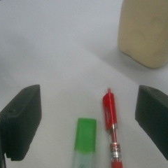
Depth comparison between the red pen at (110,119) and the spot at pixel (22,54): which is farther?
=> That would be the spot at pixel (22,54).
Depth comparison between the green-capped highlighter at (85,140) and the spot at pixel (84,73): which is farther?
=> That would be the spot at pixel (84,73).
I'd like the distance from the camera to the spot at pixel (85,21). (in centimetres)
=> Approximately 32.3 cm.
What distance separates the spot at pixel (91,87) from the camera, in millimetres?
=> 232 mm, roughly.
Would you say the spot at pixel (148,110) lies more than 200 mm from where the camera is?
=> no
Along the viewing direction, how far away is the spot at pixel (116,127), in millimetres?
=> It's 186 mm away.
